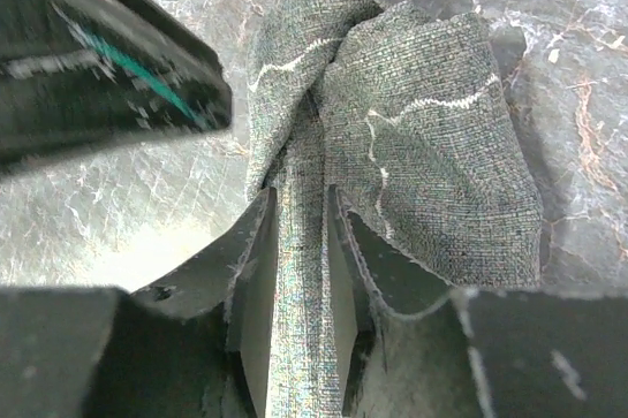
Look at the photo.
The lateral move that lines the hand up with the cloth at <379, 119> is 2.3 centimetres right.
Along where the gripper points, the separation between its tips and the cloth at <379, 119> is 1.8 centimetres.
